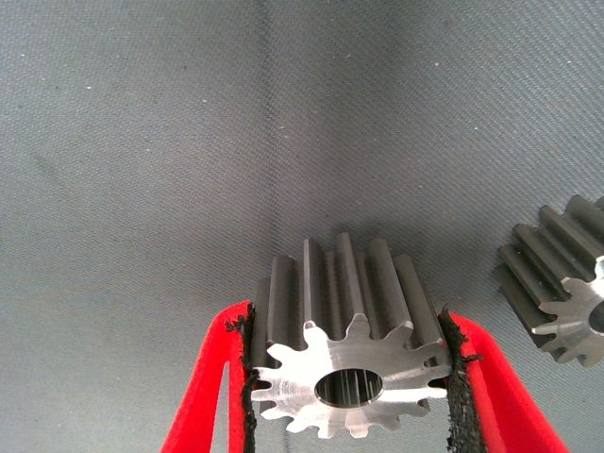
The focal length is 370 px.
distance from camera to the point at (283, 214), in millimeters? The estimated depth of the point at (283, 214) from the camera is 106 millimeters.
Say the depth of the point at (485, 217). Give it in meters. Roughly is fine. Seen from the camera, the point at (485, 217) lies at a depth of 0.11 meters.
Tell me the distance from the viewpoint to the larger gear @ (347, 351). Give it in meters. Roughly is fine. In this image, the depth of the larger gear @ (347, 351) is roughly 0.08 meters.
